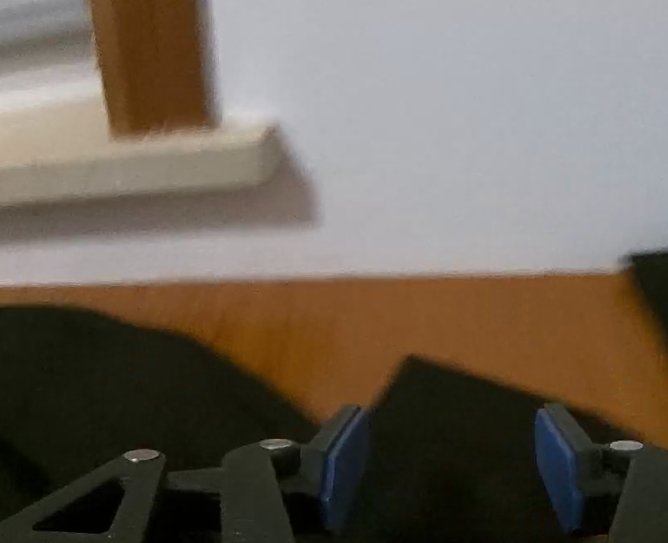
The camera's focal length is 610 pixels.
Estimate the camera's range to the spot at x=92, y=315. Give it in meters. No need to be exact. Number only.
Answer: 0.41
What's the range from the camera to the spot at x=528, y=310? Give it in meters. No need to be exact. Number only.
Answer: 0.40
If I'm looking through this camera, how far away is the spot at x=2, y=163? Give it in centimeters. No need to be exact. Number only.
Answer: 39
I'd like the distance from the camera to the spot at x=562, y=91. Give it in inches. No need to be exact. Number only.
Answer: 13
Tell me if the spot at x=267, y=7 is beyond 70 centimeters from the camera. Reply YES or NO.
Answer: NO
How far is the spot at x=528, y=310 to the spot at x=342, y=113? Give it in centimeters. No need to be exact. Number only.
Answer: 18
